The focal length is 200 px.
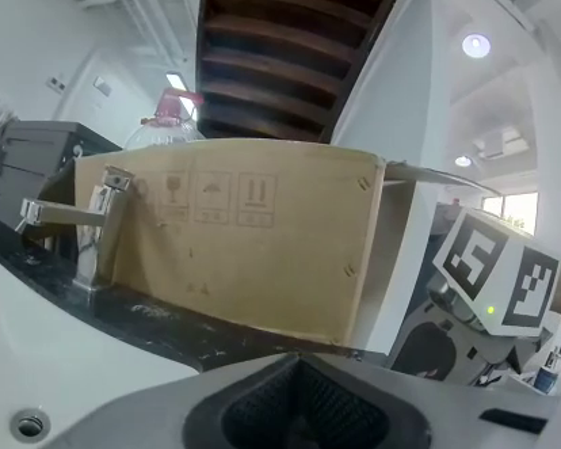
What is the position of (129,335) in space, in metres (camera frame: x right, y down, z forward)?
(-0.176, 0.120, 0.184)

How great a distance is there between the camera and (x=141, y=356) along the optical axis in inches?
6.84

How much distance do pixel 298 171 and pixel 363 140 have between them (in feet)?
3.745

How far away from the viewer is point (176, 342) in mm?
203

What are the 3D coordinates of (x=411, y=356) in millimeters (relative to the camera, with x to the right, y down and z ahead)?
(135, 133, 159)

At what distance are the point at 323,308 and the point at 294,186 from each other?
18.6cm

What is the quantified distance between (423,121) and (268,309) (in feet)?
2.481

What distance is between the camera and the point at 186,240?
0.936 feet

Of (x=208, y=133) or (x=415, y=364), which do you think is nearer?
(x=415, y=364)

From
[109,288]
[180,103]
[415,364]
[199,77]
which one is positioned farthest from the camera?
[199,77]

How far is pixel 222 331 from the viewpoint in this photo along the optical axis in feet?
0.846

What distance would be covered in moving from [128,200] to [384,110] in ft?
3.899

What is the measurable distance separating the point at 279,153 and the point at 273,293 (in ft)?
0.639

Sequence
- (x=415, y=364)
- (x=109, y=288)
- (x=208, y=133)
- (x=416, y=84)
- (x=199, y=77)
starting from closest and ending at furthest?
(x=415, y=364)
(x=109, y=288)
(x=416, y=84)
(x=199, y=77)
(x=208, y=133)

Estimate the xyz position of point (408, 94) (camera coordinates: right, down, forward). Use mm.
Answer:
(535, -581, 729)

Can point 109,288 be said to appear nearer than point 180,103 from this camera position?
Yes

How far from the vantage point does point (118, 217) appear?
265 millimetres

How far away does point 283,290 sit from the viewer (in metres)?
0.286

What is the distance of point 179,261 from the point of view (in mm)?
289

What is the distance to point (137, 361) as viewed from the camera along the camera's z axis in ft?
0.554

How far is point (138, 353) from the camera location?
0.573ft

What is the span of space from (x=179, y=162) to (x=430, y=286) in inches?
13.27

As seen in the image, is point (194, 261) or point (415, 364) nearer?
point (415, 364)
